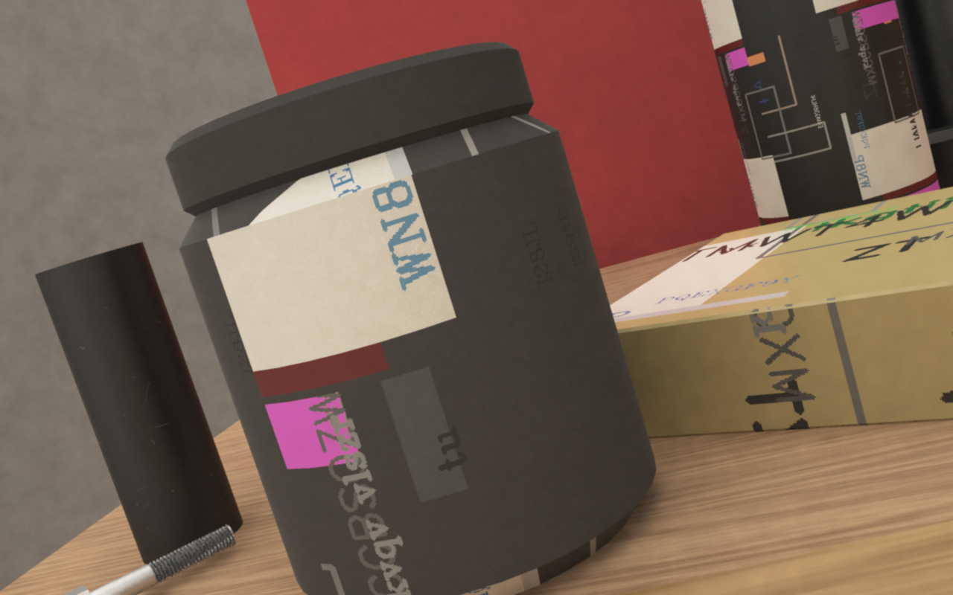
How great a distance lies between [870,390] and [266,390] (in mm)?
127

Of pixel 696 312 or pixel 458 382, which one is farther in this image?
pixel 696 312

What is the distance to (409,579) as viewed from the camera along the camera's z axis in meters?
0.17

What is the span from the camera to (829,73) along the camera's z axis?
330 millimetres

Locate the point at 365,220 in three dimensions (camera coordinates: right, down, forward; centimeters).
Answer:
(-1.9, -1.3, 16.2)

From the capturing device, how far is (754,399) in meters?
0.22

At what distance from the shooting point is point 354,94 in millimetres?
163

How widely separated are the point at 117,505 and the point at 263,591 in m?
2.32

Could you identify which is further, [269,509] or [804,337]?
[269,509]

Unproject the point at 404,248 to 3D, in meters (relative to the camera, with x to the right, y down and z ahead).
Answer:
(-0.012, -0.008, 0.163)

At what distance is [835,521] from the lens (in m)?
0.17

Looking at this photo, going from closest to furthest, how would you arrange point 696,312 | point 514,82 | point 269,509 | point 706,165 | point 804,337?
point 514,82
point 804,337
point 696,312
point 269,509
point 706,165

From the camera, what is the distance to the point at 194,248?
0.18 m

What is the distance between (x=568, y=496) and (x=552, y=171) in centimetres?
6.2

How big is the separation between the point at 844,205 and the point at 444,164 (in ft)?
0.73

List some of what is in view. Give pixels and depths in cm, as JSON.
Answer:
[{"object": "jar", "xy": [414, 328], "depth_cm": 16.5}]

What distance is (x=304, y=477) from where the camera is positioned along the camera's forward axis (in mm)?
177

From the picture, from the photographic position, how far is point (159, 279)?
2.40m
